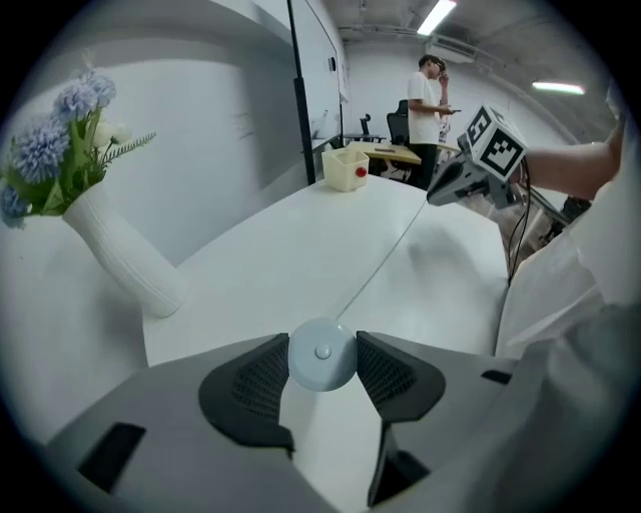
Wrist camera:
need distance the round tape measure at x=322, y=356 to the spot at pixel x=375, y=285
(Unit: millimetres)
167 mm
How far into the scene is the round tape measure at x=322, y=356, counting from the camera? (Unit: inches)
3.4 in
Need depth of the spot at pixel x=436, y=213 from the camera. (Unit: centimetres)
34.9 cm
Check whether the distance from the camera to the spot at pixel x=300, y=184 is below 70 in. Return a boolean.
true
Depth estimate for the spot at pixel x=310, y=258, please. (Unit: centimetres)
27.6 cm
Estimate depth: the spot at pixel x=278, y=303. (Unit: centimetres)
21.9 cm
